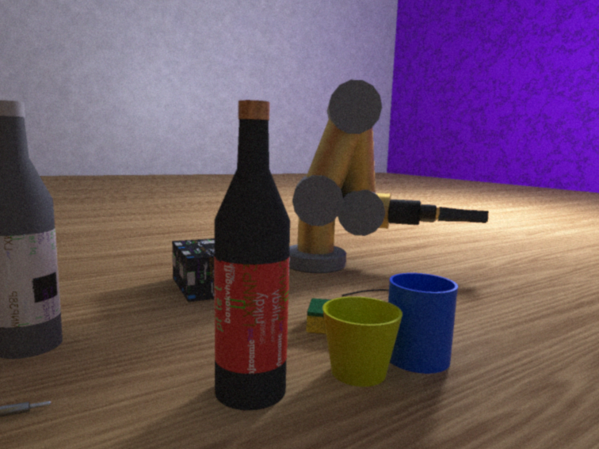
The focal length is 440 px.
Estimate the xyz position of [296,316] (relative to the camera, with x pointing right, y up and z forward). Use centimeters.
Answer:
(-0.4, -14.3, 68.9)

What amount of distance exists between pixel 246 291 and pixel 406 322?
211mm

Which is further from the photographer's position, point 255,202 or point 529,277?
point 529,277

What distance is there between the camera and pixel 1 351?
1.734 feet

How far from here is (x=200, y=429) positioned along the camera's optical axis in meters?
0.41

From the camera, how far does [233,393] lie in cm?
44.0

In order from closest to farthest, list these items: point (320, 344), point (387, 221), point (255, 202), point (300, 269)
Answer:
point (255, 202) → point (320, 344) → point (300, 269) → point (387, 221)

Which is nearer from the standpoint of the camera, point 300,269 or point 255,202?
point 255,202

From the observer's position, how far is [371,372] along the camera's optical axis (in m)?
0.49

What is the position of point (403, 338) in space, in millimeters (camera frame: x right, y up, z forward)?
(124, -136, 527)

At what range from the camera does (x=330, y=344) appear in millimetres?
501

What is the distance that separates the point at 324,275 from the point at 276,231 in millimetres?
511

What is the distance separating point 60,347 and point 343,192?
63.0cm

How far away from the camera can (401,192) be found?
8.812 feet

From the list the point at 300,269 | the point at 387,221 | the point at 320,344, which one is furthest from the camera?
the point at 387,221

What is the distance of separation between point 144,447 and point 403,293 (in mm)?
312

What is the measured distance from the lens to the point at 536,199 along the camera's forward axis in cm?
256.1

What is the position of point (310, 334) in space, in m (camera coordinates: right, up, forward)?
(0.016, -0.155, 0.624)

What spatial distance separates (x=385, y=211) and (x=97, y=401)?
692 mm

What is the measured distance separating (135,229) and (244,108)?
3.355ft

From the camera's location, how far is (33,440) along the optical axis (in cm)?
38.7

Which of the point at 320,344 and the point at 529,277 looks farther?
the point at 529,277

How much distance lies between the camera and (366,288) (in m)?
0.83
